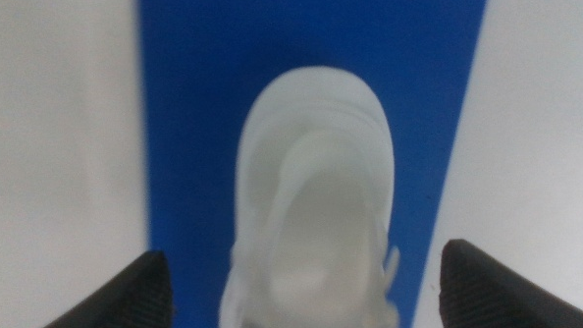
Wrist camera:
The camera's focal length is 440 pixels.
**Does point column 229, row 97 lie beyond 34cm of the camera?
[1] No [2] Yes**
1

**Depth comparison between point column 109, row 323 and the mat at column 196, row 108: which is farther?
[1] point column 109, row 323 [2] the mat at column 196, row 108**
2

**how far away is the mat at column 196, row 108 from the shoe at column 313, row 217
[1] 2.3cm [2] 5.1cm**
2

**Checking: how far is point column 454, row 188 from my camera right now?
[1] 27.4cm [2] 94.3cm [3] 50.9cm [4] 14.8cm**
4

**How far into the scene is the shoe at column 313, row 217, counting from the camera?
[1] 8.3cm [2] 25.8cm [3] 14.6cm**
3

